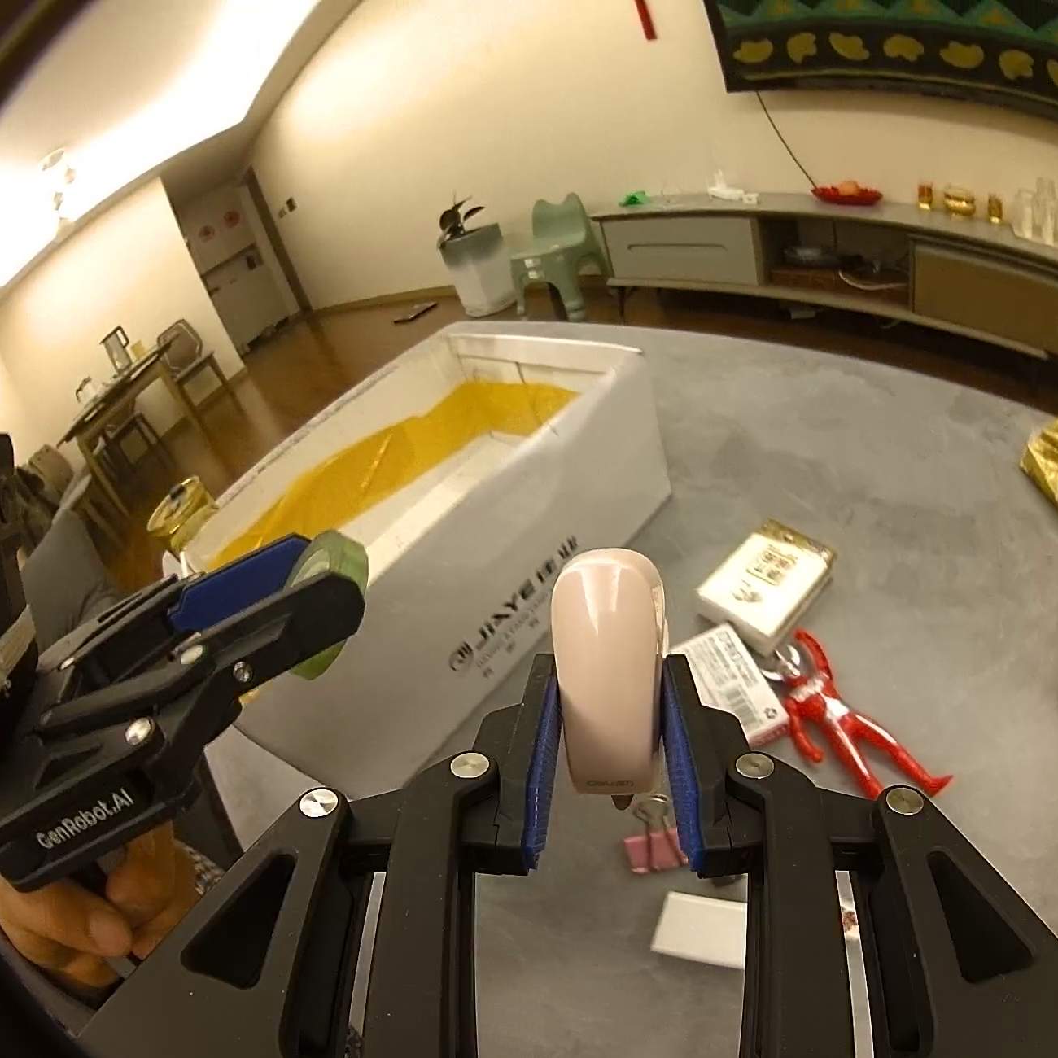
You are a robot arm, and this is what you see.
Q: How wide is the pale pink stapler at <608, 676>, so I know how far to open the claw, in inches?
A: Roughly 0.9 inches.
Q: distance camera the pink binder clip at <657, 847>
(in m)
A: About 0.197 meters.
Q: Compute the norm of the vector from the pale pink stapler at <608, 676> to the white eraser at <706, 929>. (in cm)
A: I'd say 14.6 centimeters.
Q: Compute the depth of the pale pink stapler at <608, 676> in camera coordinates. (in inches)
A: Maybe 4.1 inches.
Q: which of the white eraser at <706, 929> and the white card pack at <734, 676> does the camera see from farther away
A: The white card pack is more distant.
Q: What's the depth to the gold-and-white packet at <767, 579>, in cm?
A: That's 27.0 centimeters.
